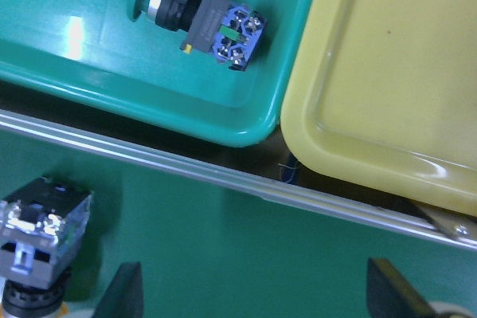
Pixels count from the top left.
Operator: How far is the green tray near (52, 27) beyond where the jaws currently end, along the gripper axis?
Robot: 9.6 centimetres
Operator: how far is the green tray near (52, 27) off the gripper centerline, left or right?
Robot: left: 12.6 centimetres
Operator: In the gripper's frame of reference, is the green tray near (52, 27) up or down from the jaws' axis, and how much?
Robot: up: 11.8 centimetres
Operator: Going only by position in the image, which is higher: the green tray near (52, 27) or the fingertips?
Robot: the green tray near (52, 27)
